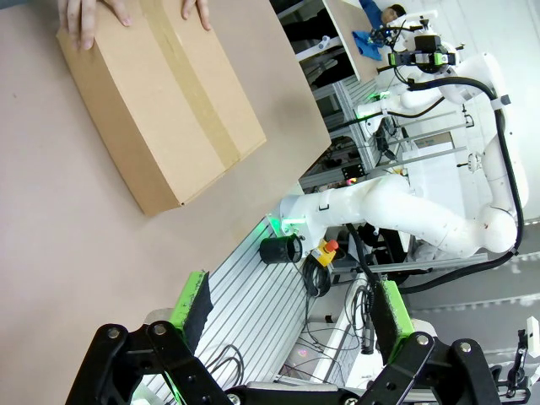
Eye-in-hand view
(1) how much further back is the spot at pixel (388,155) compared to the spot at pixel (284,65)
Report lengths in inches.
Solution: roughly 45.9in
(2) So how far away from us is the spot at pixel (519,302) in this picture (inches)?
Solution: roughly 91.2in
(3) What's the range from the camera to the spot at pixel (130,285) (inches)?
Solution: roughly 16.8in
